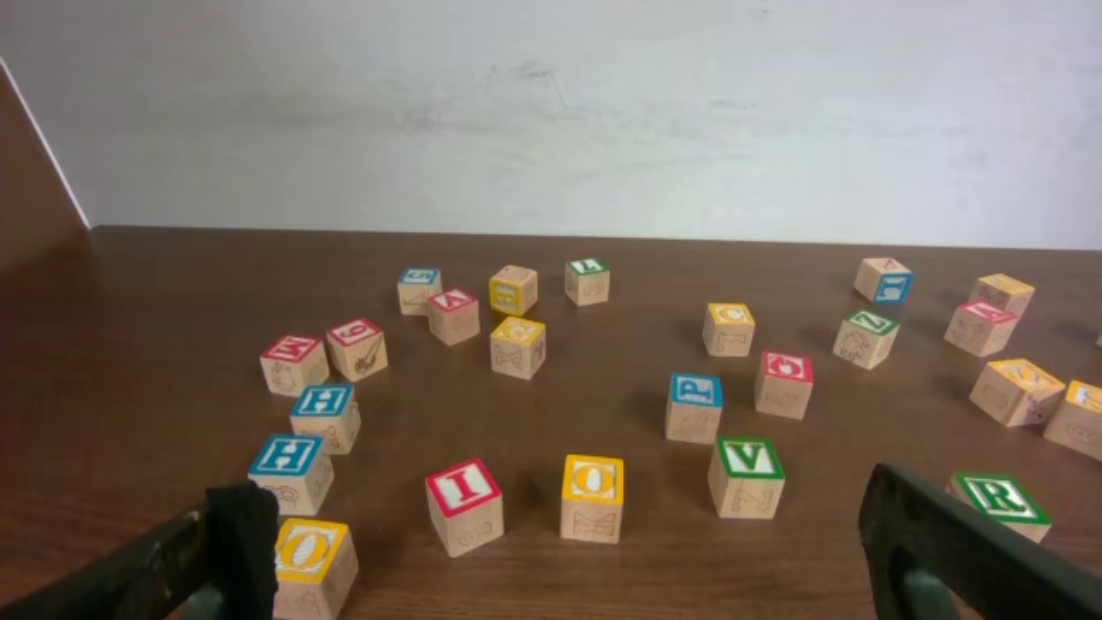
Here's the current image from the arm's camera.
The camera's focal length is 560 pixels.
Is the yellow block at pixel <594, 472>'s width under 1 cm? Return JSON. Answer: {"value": false}
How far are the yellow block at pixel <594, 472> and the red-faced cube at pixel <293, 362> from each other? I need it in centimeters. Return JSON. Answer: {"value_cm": 22.5}
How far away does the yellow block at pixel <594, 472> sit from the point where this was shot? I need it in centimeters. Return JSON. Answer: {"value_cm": 28.8}
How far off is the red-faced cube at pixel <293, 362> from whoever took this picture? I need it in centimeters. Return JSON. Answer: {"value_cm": 38.1}
